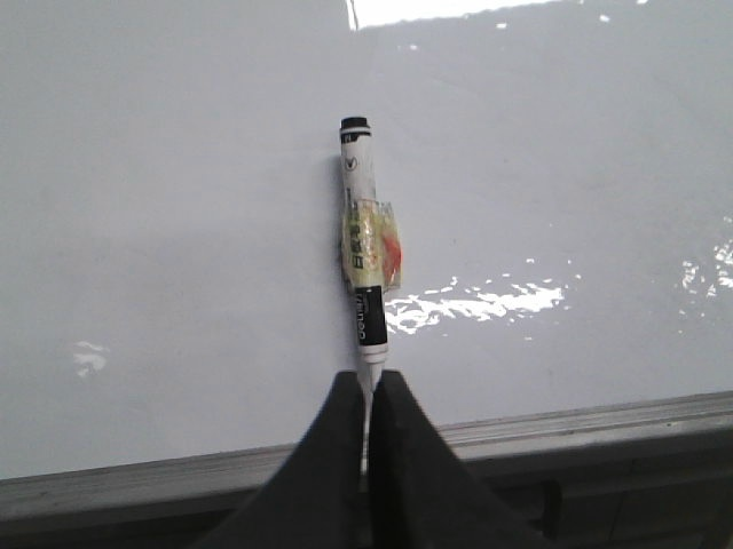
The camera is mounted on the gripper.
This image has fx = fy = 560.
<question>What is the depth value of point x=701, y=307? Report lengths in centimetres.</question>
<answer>30.5</answer>
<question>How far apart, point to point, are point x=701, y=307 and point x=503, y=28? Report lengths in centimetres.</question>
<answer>18.4</answer>
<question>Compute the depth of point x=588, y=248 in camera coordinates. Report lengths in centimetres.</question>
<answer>30.5</answer>
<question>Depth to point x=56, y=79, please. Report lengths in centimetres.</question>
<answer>29.6</answer>
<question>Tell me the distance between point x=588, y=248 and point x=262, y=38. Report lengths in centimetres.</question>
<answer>20.8</answer>
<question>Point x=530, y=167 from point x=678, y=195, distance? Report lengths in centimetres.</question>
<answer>8.2</answer>
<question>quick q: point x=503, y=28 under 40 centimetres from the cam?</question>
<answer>yes</answer>
